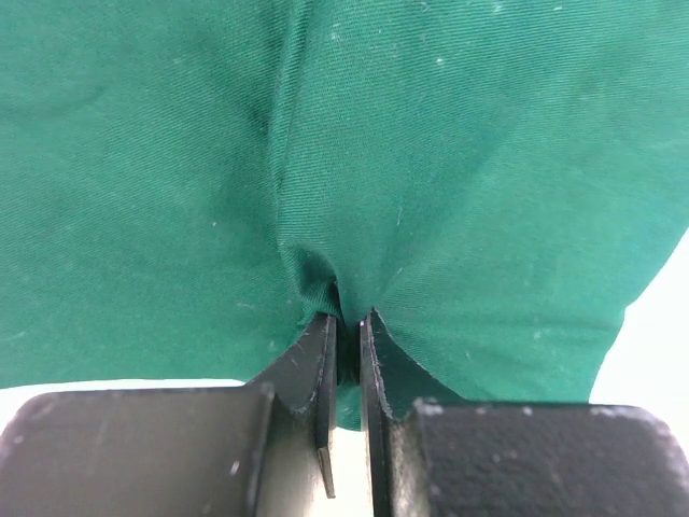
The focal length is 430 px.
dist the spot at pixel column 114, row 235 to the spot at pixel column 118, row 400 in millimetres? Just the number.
120
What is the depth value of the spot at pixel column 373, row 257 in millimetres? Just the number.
132
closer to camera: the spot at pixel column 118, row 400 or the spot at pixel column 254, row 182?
spot at pixel column 118, row 400
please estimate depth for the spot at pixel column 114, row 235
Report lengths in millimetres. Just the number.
136
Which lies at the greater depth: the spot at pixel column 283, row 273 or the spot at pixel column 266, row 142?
spot at pixel column 283, row 273
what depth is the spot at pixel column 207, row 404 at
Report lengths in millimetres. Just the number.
34
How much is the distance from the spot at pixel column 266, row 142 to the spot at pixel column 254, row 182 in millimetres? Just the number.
14
